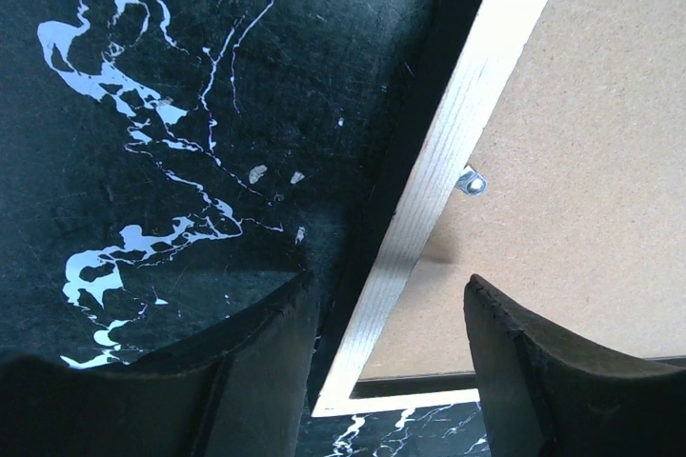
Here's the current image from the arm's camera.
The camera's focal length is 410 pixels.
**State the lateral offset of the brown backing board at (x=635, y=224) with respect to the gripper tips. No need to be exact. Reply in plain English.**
Compared with the fingertips, the brown backing board at (x=635, y=224) sits off to the side by 10 cm to the right.

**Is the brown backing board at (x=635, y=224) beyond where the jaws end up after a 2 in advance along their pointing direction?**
nope

